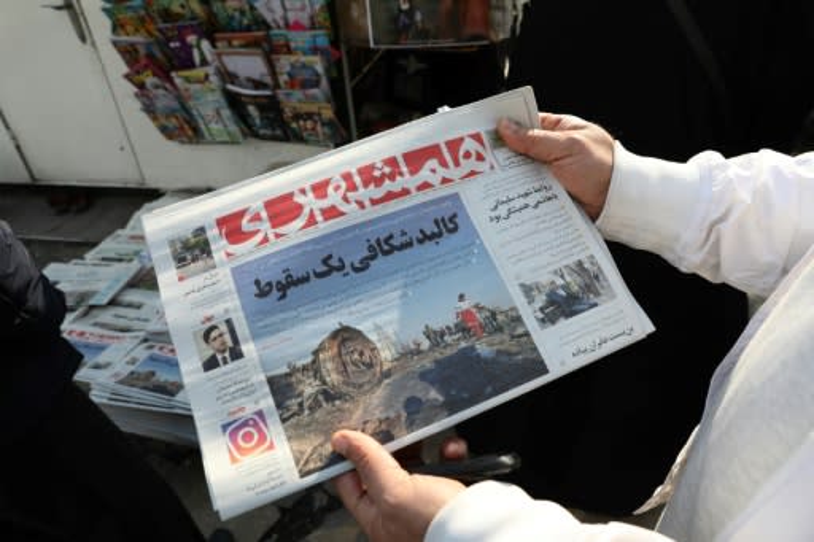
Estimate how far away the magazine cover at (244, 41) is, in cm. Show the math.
Edge pixels: (213, 41), (268, 41)
Physical size ≈ 18.9 cm
Size in pixels = 268 - 213 = 55 px
Focal length ≈ 510 px
Distance from the camera = focal length × physical size / size in pixels = 510 × 18.9 / 55 = 175.3 cm
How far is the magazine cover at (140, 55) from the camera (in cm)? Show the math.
Edge pixels: (111, 38), (170, 68)
Physical size ≈ 24.9 cm
Size in pixels = √((170 - 111)² + (68 - 38)²) = 66 px
Distance from the camera = focal length × physical size / size in pixels = 510 × 24.9 / 66 = 192.4 cm
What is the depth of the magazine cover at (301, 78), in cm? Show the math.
Edge pixels: (276, 78), (327, 78)
Physical size ≈ 17.5 cm
Size in pixels = 327 - 276 = 51 px
Distance from the camera = focal length × physical size / size in pixels = 510 × 17.5 / 51 = 175.0 cm
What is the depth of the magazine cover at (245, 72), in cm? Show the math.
Edge pixels: (219, 69), (271, 69)
Physical size ≈ 18.6 cm
Size in pixels = 271 - 219 = 52 px
Distance from the camera = focal length × physical size / size in pixels = 510 × 18.6 / 52 = 182.4 cm
